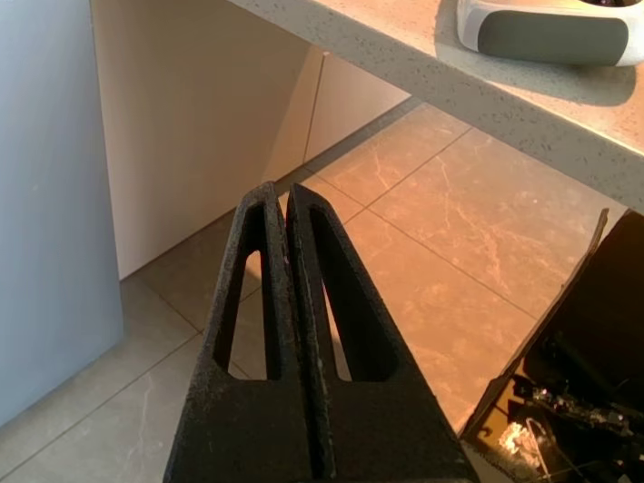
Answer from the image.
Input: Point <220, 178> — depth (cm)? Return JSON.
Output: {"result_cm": 129.5}
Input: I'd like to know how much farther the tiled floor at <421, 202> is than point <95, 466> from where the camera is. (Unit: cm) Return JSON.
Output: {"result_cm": 68.9}
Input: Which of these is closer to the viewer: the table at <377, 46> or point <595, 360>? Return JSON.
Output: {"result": "table at <377, 46>"}
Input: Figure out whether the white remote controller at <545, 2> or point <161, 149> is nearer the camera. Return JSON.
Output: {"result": "white remote controller at <545, 2>"}
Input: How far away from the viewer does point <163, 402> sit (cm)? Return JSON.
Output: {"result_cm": 114.7}
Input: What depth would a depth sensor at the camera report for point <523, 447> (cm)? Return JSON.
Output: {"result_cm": 121.7}
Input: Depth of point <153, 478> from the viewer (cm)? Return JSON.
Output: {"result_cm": 103.7}
